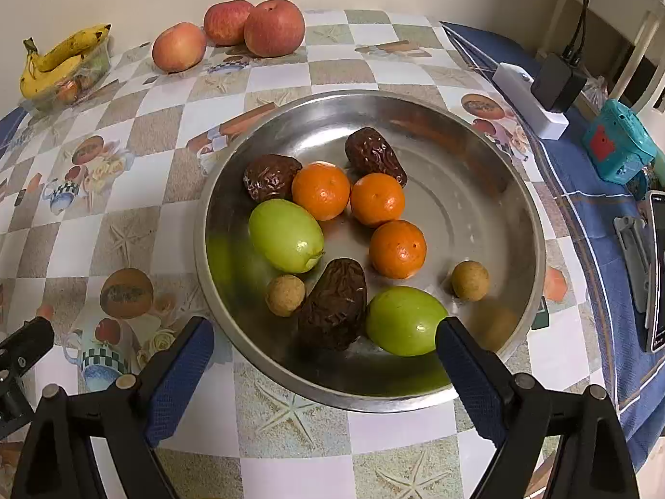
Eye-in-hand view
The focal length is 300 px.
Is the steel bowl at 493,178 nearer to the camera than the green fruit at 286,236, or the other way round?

green fruit

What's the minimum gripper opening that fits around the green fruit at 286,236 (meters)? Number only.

0.051

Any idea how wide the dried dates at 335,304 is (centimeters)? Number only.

3.3

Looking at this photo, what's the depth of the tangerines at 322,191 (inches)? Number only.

7.3

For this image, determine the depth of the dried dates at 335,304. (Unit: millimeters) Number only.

150

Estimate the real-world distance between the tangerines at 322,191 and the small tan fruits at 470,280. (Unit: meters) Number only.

0.109

